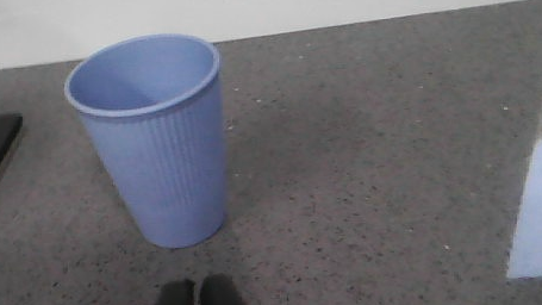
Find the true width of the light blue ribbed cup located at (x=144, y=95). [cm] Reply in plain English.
A grasp on the light blue ribbed cup located at (x=144, y=95) requires a jaw opening of about 6.9 centimetres.
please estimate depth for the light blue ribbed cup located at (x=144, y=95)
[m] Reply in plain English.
The light blue ribbed cup located at (x=144, y=95) has a depth from the camera of 0.346 metres.
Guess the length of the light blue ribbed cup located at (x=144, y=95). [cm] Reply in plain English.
Tip to tip, the light blue ribbed cup located at (x=144, y=95) measures about 12.1 centimetres.
